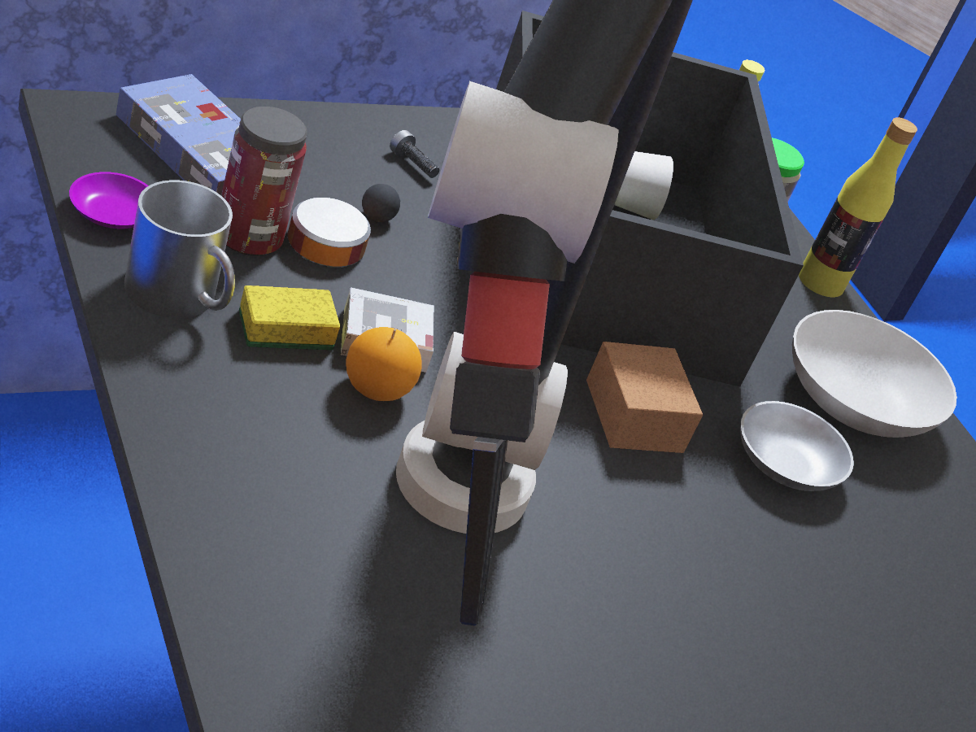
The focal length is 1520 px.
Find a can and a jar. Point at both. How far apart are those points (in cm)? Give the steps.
Can: pixel (328, 232), depth ≈ 159.9 cm
Jar: pixel (263, 178), depth ≈ 152.1 cm
Difference across the image ≈ 7.4 cm
Depth difference = 159.9 - 152.1 = 7.8 cm
Distance = sqrt(difference across the image^2 + depth difference^2) = sqrt(7.4^2 + 7.8^2) = 10.8 cm
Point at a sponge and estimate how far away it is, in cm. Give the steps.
Position in the image: (289, 318)
Edge pixels: (240, 315), (338, 319)
Size in the image = sqrt((338 - 240)^2 + (319 - 315)^2) = 98 px
Physical size ≈ 9.6 cm
Distance = focal length * physical size / size in the image = 1520 * 9.6 / 98 = 148.9 cm
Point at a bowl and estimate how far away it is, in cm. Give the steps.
Position in the image: (871, 374)
Edge pixels: (794, 334), (947, 417)
Size in the image = sqrt((947 - 794)^2 + (417 - 334)^2) = 174 px
Physical size ≈ 18.8 cm
Distance = focal length * physical size / size in the image = 1520 * 18.8 / 174 = 164.2 cm
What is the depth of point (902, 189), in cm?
327.2
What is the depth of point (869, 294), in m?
3.379
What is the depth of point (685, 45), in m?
4.115
